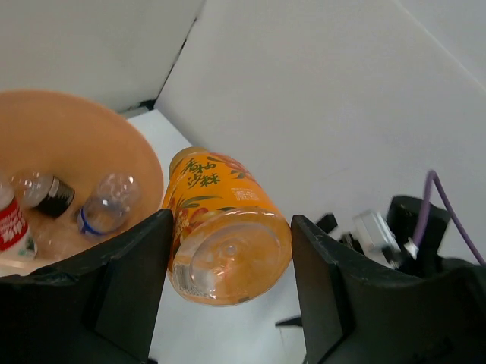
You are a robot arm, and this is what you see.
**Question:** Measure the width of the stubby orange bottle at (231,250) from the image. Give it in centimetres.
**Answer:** around 5.0 cm

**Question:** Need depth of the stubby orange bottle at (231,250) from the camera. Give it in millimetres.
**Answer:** around 137 mm

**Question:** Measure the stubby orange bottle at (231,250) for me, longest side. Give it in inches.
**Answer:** around 3.3 in

